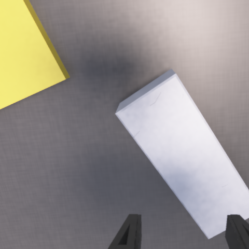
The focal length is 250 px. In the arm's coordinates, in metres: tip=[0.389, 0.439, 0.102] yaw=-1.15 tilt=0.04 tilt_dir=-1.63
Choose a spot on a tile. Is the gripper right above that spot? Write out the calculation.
Tile: pixel (18, 54)
Where the gripper would land: (169, 154)
Offset right in the picture ≈ -0.087 m
Offset up in the picture ≈ 0.056 m
Picture right, in the arm's axes = (cos(yaw), sin(yaw)) = (cos(-1.15), sin(-1.15)) = (0.408, -0.913)
Picture up, in the arm's axes = (-sin(yaw), cos(yaw)) = (0.913, 0.408)
Move = offset right × picture right + offset up × picture up = -0.087 × (0.408, -0.913) + 0.056 × (0.913, 0.408) = (0.016, 0.102) m
Goal = tip + move = (0.389, 0.439) + (0.016, 0.102) = (0.405, 0.541) m
Distance to move = √(0.016² + 0.102²) = 0.103 m
Lined up (within 0.02 m)? 0.103 ≥ 0.02, so no
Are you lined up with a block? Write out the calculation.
Block: pixel (186, 153)
Where the gripper would land: (169, 154)
Offset right in the picture ≈ 0.010 m
Offset up in the picture ≈ 0.001 m
Picture right, in the arm's axes = (cos(yaw), sin(yaw)) = (cos(-1.15), sin(-1.15)) = (0.408, -0.913)
Picture up, in the arm's axes = (-sin(yaw), cos(yaw)) = (0.913, 0.408)
Move = offset right × picture right + offset up × picture up = 0.010 × (0.408, -0.913) + 0.001 × (0.913, 0.408) = (0.005, -0.009) m
Goal = tip + move = (0.389, 0.439) + (0.005, -0.009) = (0.394, 0.430) m
Distance to move = √(0.005² + (-0.009)²) = 0.010 m
Lined up (within 0.02 m)? 0.010 < 0.02, so yes
